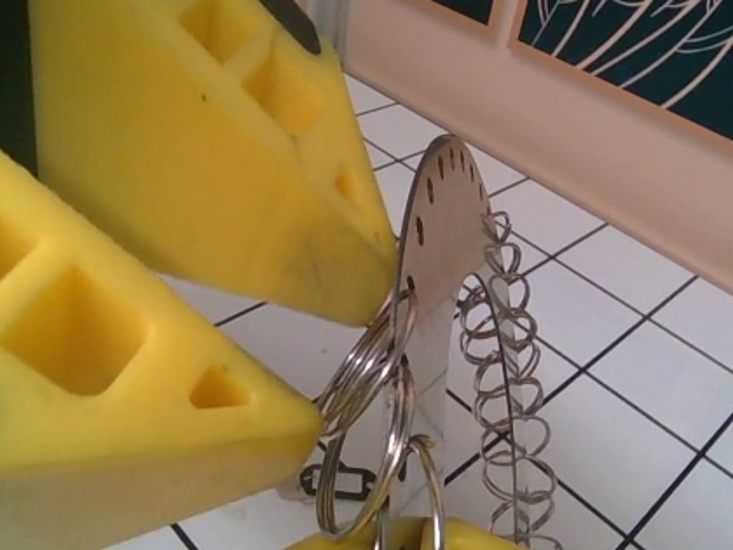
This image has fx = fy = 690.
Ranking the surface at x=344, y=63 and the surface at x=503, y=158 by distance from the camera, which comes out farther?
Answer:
the surface at x=344, y=63
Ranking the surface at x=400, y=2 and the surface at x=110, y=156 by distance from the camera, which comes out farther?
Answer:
the surface at x=400, y=2
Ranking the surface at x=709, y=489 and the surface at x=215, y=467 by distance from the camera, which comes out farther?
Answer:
the surface at x=709, y=489
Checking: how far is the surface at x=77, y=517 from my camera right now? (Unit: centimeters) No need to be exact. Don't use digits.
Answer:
six centimetres
